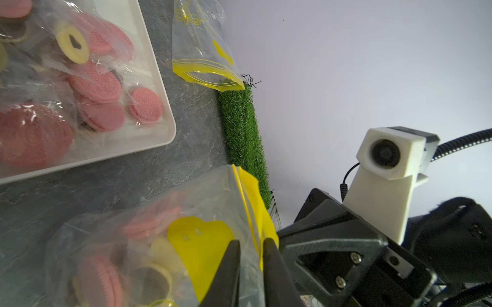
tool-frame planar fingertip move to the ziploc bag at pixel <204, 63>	8.3cm left / 8.0cm up.
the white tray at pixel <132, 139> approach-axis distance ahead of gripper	13.6cm.
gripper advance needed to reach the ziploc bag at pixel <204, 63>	30.2cm.
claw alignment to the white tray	14.4cm left / 0.4cm up.
